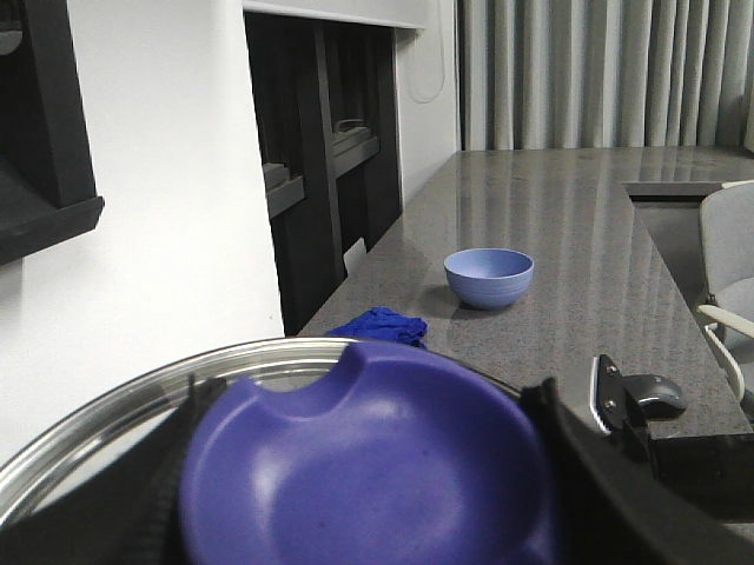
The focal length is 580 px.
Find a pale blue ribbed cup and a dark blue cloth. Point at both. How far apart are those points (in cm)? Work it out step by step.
Pale blue ribbed cup: pixel (488, 279), depth ≈ 90.3 cm
Dark blue cloth: pixel (378, 323), depth ≈ 86.6 cm
Offset in the image plane ≈ 18.2 cm
Depth offset = 90.3 - 86.6 = 3.7 cm
Distance = √(offset in the image plane² + depth offset²) = √(18.2² + 3.7²) = 18.6 cm
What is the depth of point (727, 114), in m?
2.307
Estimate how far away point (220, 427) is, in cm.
9.0
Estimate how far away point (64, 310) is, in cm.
46.5
